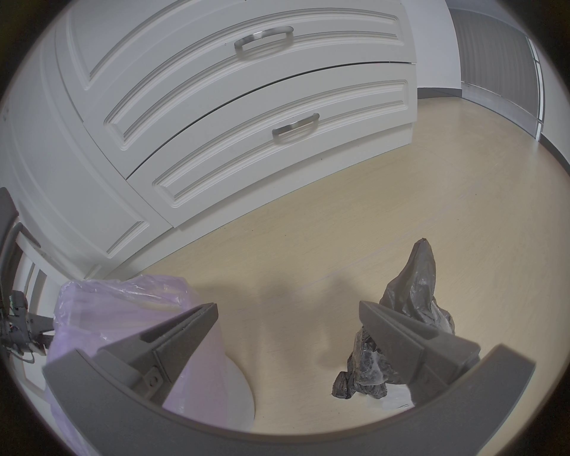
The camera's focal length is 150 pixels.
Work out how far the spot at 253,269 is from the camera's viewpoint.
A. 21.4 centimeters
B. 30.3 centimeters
B. 30.3 centimeters
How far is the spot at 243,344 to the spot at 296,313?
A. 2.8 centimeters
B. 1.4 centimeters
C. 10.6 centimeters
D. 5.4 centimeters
C. 10.6 centimeters
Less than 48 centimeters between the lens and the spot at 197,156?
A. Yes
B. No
A. Yes
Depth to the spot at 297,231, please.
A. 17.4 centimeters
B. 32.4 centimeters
B. 32.4 centimeters
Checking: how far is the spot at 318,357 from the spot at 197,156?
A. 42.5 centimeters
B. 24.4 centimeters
A. 42.5 centimeters
